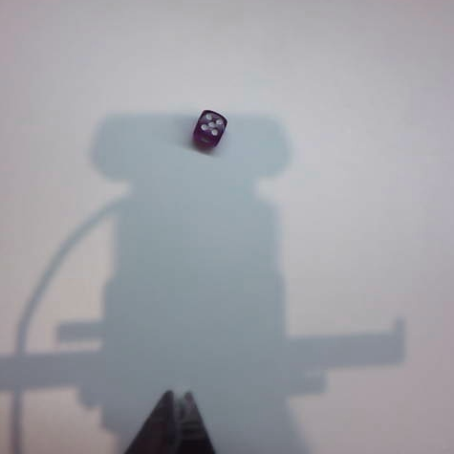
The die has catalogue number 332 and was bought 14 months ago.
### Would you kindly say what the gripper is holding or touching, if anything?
The gripper isn't holding or touching anything.

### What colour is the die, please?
The die is dark purple.

### what is distance of the tiny dark purple die at (208, 129) to the camera
Reply in plain English.
About 0.189 meters from the camera.

### Can you estimate how wide the tiny dark purple die at (208, 129) actually is? Reply in plain English.
Something like 0.012 meters.

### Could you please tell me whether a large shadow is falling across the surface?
Yes, there is.

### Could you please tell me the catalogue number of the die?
The die's catalogue number is 332.

